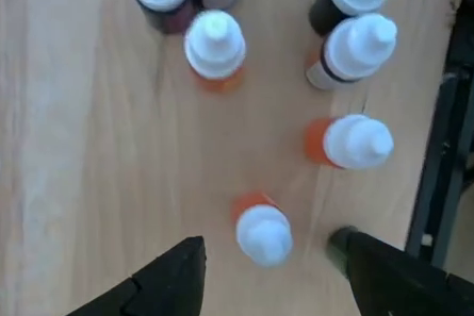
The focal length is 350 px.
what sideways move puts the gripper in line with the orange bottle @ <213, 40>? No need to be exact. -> left 17mm
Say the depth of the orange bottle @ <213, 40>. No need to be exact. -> around 90mm
